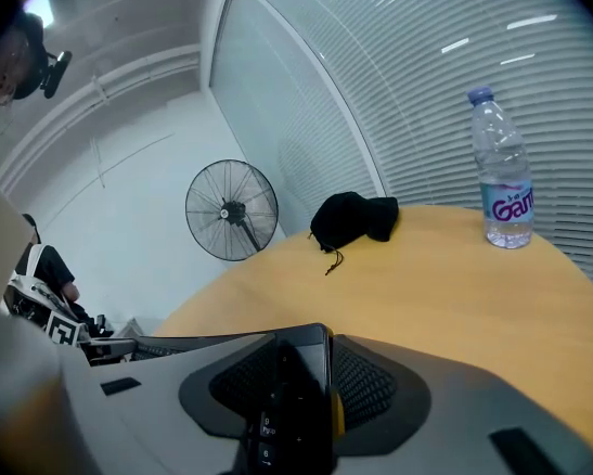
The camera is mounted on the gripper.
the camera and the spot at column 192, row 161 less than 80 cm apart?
No.
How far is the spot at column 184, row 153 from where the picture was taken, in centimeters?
Depth: 127.6 cm.
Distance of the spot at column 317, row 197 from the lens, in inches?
35.3 in from the camera.
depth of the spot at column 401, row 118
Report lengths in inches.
That's 14.8 in.
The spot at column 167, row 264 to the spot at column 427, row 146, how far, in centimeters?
Best guess: 182.6 cm.
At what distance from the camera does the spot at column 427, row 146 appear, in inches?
That's 14.0 in.
